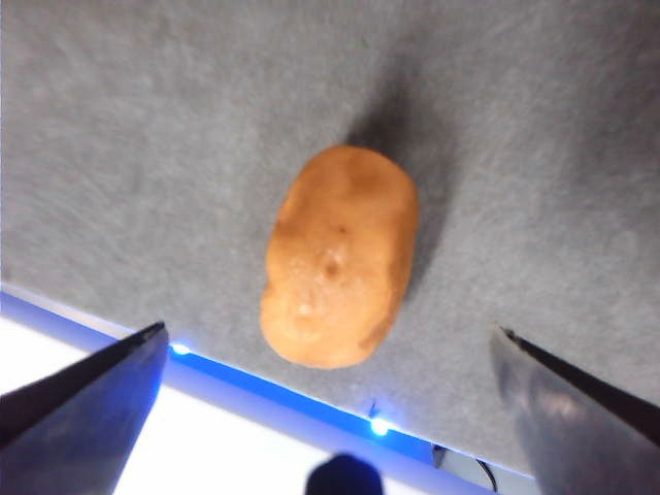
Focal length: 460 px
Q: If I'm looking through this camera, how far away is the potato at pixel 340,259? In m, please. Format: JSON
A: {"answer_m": 0.159}
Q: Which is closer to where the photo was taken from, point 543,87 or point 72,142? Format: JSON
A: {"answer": "point 543,87"}
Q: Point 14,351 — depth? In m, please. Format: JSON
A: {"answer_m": 0.286}
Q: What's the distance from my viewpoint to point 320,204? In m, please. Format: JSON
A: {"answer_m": 0.168}
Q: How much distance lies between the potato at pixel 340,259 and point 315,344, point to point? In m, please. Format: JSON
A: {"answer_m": 0.032}
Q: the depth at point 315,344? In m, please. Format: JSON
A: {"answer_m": 0.165}
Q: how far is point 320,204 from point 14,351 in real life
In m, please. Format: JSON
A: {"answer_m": 0.239}
